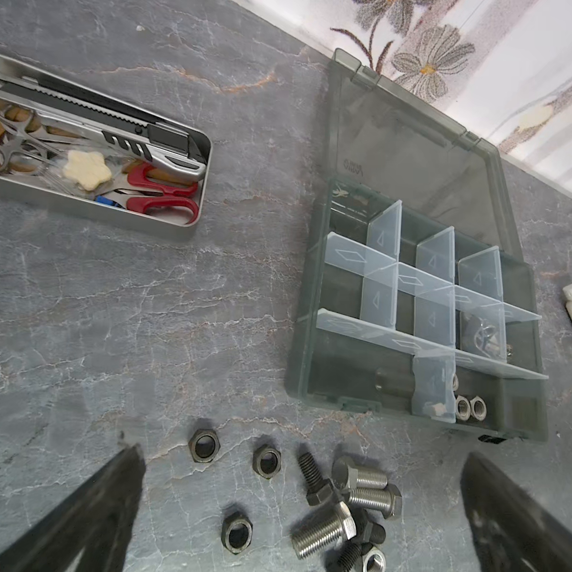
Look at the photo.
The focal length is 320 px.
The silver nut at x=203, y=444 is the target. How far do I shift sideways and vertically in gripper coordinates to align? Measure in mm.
left 73 millimetres and down 125 millimetres
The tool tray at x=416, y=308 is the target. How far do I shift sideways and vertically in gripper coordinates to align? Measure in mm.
right 133 millimetres and down 100 millimetres
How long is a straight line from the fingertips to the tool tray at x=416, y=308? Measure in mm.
approx. 299 millimetres
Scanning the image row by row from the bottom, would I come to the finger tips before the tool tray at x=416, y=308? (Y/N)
Y
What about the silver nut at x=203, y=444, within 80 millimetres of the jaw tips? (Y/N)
N
